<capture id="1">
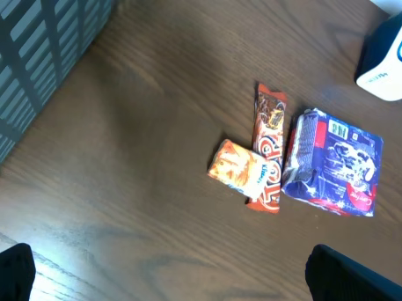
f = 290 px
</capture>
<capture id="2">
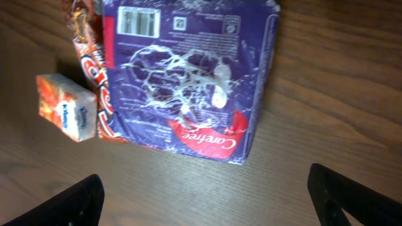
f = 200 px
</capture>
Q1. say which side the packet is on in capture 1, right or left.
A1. right

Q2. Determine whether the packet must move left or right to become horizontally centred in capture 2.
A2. right

